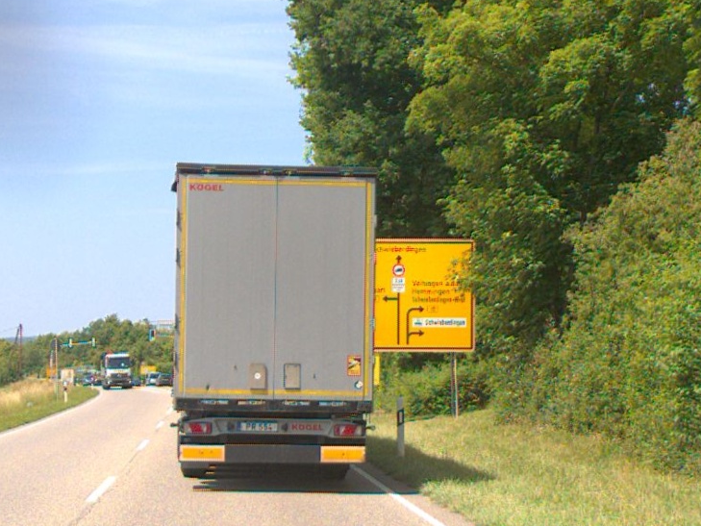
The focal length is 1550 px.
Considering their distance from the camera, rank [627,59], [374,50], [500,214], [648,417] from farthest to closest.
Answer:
[374,50] → [500,214] → [627,59] → [648,417]

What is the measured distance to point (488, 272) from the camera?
36.1m

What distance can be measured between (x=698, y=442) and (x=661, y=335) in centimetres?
223

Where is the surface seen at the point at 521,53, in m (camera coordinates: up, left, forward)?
(4.63, -3.97, 36.78)

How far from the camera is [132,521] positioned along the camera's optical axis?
15576 millimetres

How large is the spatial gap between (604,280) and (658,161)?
266cm

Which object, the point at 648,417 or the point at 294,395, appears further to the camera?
the point at 648,417

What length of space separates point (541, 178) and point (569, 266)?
2023 mm

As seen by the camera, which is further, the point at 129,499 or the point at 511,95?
the point at 511,95

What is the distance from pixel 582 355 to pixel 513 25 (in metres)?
7.69

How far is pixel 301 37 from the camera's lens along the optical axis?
54.6 meters

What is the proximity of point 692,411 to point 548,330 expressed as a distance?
14332 mm

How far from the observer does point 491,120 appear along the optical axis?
3560 cm

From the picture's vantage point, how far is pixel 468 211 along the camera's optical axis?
40.4m

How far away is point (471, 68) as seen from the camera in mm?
35387

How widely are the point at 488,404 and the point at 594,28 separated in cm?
934

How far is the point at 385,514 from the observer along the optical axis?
55.7ft

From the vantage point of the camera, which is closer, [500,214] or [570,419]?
[570,419]

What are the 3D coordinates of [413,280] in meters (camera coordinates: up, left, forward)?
(-0.49, -1.79, 44.23)

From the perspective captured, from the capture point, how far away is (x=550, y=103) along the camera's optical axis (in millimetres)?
34879

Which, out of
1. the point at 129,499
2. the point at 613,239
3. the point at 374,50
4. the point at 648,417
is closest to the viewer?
the point at 129,499

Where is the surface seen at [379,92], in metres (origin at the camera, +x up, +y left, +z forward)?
(5.54, -0.97, 53.76)

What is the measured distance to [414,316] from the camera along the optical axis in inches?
1738
